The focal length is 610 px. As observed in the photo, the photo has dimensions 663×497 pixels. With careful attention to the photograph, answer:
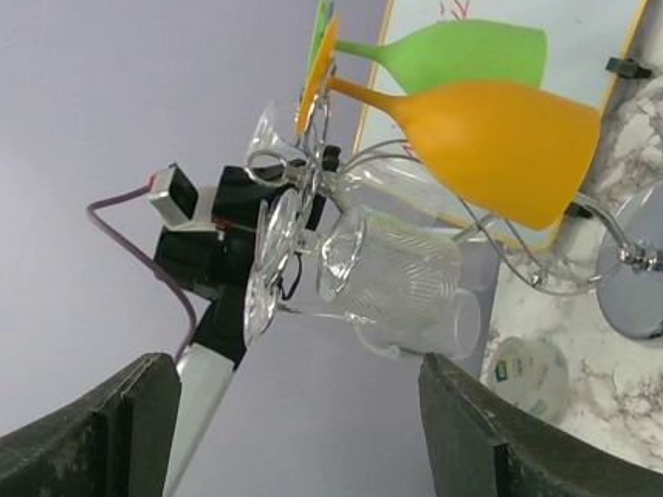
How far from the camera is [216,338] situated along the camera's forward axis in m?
0.608

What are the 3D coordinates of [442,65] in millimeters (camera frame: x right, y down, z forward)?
(81, -134, 457)

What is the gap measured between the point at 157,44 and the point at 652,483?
3.021ft

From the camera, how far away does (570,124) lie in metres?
0.371

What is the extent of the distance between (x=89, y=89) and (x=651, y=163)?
0.718m

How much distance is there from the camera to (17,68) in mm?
850

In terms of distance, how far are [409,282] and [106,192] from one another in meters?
0.604

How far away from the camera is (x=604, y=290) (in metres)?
0.590

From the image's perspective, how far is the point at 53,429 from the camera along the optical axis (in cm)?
9.2

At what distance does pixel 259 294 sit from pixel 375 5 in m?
0.630

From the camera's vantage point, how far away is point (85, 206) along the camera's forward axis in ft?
2.789

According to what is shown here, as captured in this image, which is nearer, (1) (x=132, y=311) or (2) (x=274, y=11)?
(1) (x=132, y=311)

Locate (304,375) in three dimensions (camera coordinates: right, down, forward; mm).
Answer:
(-40, 186, 878)

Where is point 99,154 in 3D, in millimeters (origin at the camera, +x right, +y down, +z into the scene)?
(-327, -133, 858)

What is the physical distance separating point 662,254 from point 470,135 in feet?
0.798

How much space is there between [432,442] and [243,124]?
80.8 cm

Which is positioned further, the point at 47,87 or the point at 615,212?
the point at 47,87

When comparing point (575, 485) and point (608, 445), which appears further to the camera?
point (608, 445)

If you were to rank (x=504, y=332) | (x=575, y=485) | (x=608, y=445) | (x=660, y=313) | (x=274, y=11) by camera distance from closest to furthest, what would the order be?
(x=575, y=485) < (x=660, y=313) < (x=608, y=445) < (x=504, y=332) < (x=274, y=11)

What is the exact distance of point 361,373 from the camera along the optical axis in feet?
2.922

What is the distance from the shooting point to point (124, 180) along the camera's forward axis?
861mm

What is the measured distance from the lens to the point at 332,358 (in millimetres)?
886

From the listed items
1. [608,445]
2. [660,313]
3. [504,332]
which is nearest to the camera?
[660,313]
